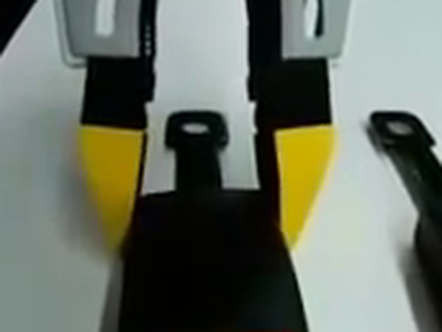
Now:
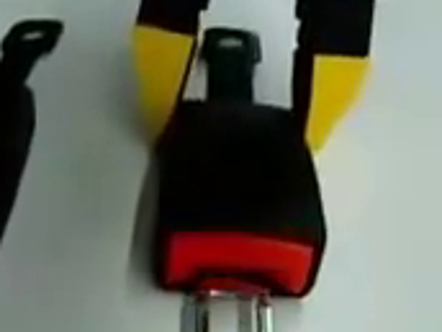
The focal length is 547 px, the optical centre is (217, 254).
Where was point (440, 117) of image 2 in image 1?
out of view
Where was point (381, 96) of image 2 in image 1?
out of view
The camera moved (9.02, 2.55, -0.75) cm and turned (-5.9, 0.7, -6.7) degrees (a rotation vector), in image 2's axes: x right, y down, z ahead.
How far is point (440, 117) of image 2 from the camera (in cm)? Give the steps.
Match in image 1: out of view, so can't triangulate
Estimated depth ≈ 25.4 cm
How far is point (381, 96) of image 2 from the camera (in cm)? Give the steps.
Match in image 1: out of view, so can't triangulate
Estimated depth ≈ 25.7 cm
